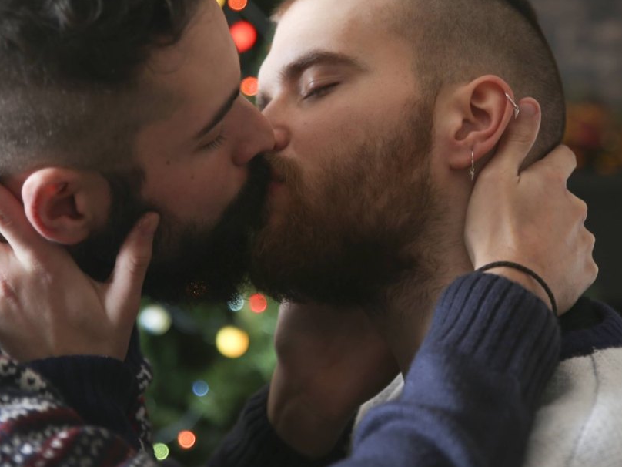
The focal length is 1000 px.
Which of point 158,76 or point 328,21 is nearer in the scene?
point 158,76

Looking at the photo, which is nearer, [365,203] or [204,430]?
[365,203]

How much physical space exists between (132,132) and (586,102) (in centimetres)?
291

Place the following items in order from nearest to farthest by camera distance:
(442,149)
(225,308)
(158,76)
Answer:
(158,76)
(442,149)
(225,308)

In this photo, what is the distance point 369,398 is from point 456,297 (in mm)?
473

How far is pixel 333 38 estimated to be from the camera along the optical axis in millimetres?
1356

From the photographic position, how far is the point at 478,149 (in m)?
1.32

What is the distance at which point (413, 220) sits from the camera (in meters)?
1.33

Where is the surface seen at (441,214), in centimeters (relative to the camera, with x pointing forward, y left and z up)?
(133, -17, 3)

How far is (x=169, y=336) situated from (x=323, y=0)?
1.45m

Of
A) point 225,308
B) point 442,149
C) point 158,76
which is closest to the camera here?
point 158,76

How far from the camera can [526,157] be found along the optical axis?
4.50 ft

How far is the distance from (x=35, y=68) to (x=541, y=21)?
3.18m

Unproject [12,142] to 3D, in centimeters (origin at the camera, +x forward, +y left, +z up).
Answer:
(111, 33, 10)

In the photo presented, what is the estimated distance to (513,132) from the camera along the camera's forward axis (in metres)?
1.33

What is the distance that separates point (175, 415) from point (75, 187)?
1.63 m

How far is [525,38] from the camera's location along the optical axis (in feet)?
4.77

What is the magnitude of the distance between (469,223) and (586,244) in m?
0.16

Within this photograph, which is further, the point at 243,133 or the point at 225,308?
the point at 225,308

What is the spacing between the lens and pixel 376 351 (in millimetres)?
1489

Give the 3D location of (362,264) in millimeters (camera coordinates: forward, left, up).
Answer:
(1337, -68, -41)

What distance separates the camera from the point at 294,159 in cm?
134

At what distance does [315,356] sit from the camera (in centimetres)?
149
